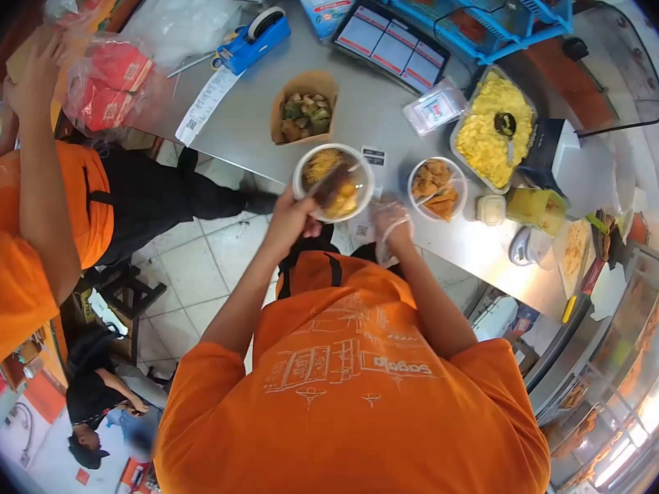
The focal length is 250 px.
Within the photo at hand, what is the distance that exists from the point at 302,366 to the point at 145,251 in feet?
5.157

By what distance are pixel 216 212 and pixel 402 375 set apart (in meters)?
0.915

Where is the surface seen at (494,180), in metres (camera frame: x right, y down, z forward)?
(0.377, -0.152, 0.477)

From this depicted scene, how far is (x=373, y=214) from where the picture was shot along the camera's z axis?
1.563 feet

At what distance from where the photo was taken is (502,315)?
1.251m

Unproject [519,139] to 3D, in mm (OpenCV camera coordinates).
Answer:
(446, -254, 433)

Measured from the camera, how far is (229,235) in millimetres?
1340

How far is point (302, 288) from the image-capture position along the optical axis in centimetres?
48.9

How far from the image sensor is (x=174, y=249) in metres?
1.328

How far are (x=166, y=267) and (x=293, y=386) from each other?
1490 millimetres

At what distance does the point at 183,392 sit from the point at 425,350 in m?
0.324

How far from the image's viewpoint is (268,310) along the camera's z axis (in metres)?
0.458

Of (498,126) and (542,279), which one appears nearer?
(498,126)

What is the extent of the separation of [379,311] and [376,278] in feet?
0.499

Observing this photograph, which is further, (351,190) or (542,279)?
(542,279)

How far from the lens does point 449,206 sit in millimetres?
460

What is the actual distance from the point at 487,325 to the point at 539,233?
3.156 feet

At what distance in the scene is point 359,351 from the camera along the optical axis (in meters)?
0.279

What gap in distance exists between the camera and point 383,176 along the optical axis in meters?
0.498

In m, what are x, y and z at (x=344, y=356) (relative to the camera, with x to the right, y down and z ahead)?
(0.018, 0.129, 0.280)
